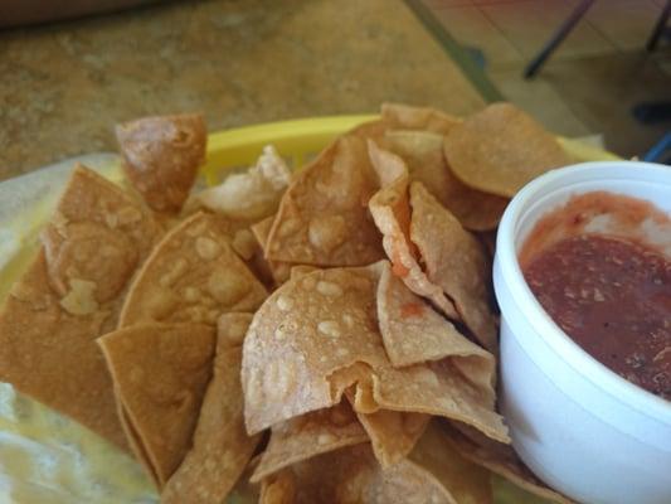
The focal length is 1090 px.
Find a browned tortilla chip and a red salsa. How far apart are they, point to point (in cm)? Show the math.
Browned tortilla chip: pixel (350, 354), depth ≈ 28.2 cm
Red salsa: pixel (611, 304), depth ≈ 28.8 cm
Offset in the image plane ≈ 7.0 cm
Depth offset = 28.8 − 28.2 = 0.6 cm
Total distance = √(offset in the image plane² + depth offset²) = √(7.0² + 0.6²) = 7.0 cm
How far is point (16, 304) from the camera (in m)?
0.310
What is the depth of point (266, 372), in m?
0.289
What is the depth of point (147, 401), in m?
0.305
